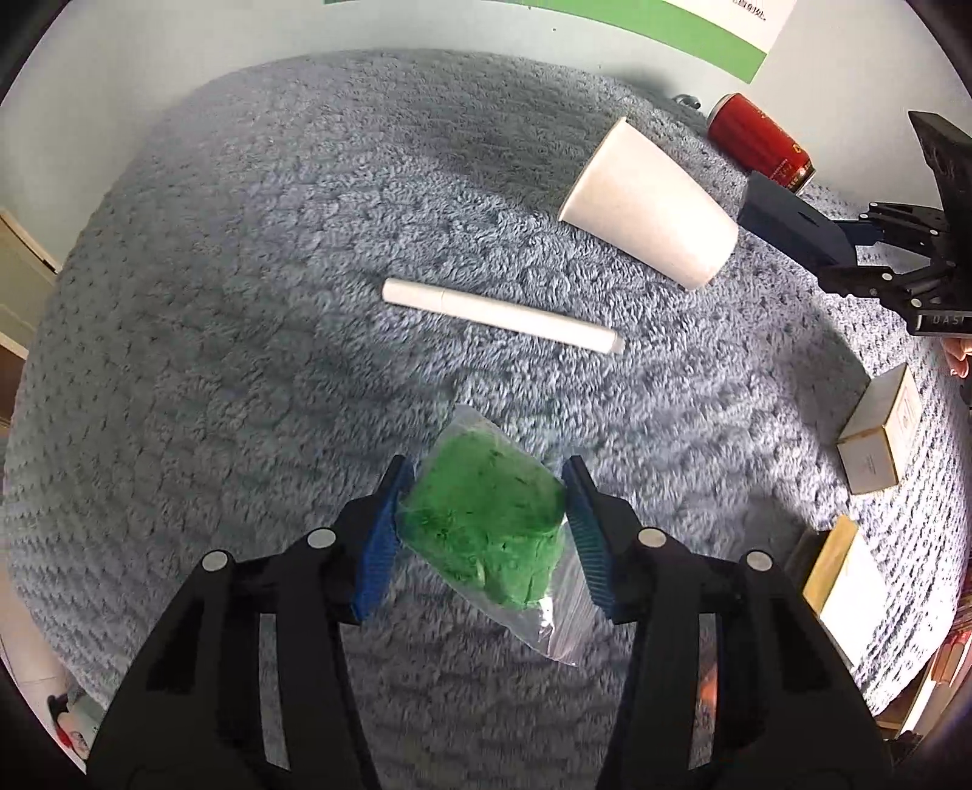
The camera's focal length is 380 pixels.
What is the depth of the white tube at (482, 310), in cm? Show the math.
Physical size: about 12.0 cm
Edges: (383, 287), (624, 344)
Size in pixels = sqrt((624 - 383)^2 + (344 - 287)^2) = 248 px
Depth = focal length * physical size / size in pixels = 380 * 12.0 / 248 = 18.4 cm
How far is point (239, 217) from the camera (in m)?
0.184
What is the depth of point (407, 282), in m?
0.171
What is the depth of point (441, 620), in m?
0.129
